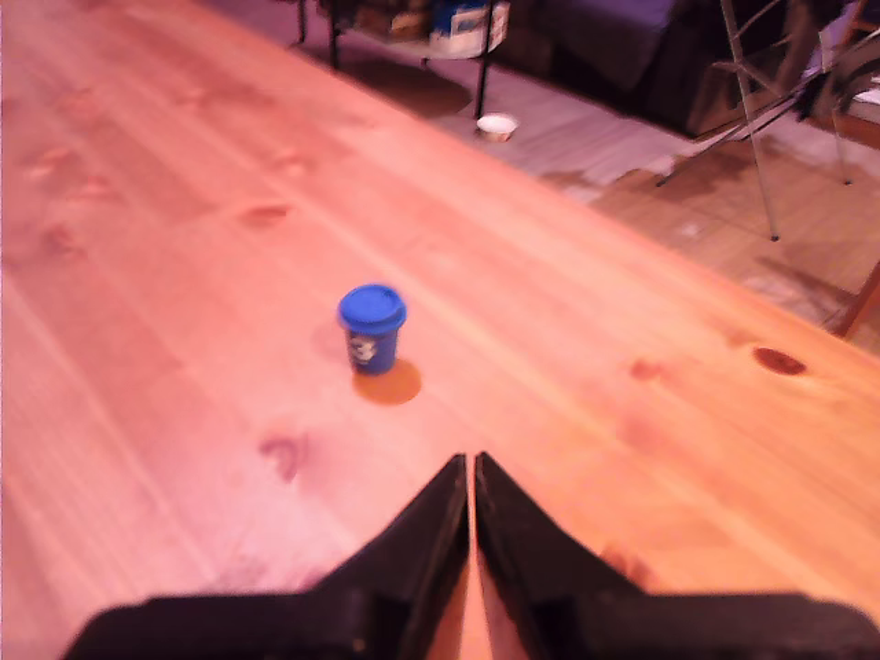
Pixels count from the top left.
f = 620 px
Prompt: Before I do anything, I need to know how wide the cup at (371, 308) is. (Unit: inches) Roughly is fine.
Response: about 1 inch

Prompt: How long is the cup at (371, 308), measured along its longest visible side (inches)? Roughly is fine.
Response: about 2 inches

